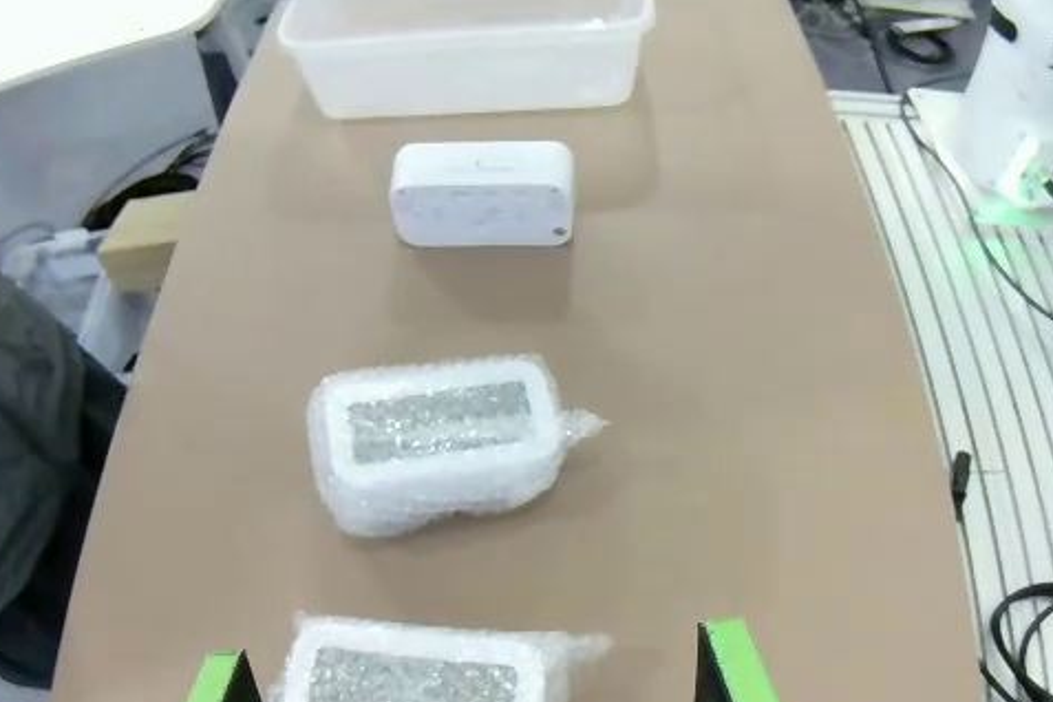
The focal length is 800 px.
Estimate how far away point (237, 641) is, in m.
0.480
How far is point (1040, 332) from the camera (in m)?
0.673
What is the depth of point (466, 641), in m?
0.410
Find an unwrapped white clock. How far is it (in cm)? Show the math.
Pixel: (482, 195)
Opposite edges: (389, 194), (572, 194)
Size in pixels = 572 - 389 = 183 px
Real size ≈ 13.3 cm
Distance = focal length × real size / size in pixels = 800 × 13.3 / 183 = 58.1 cm
